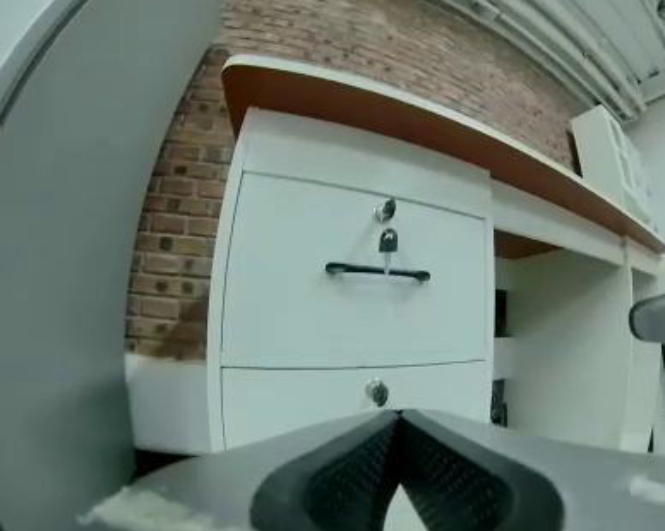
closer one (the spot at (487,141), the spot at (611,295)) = the spot at (487,141)
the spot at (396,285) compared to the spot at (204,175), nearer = the spot at (396,285)
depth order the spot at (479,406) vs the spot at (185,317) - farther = the spot at (185,317)
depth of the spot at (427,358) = 259 mm
